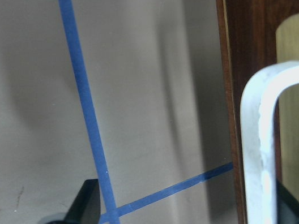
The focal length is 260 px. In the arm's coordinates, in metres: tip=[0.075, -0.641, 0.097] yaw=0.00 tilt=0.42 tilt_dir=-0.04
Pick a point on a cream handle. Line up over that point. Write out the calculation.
Cream handle: pixel (257, 139)
Spot straight below the gripper: (127, 138)
Gap right in the picture ≈ 0.022 m
Gap up in the picture ≈ 0.036 m
Picture right, in the arm's axes = (cos(yaw), sin(yaw)) = (cos(0.00), sin(0.00)) = (1.000, 0.000)
Picture up, in the arm's axes = (-sin(yaw), cos(yaw)) = (0.000, 1.000)
Move = gap right × picture right + gap up × picture up = 0.022 × (1.000, 0.000) + 0.036 × (0.000, 1.000) = (0.022, 0.036) m
Target = tip + move = (0.075, -0.641) + (0.022, 0.036) = (0.097, -0.605) m
Length of the move = √(0.022² + 0.036²) = 0.042 m
Lined up to begin with (within 0.02 m)? 0.042 ≥ 0.02, so no
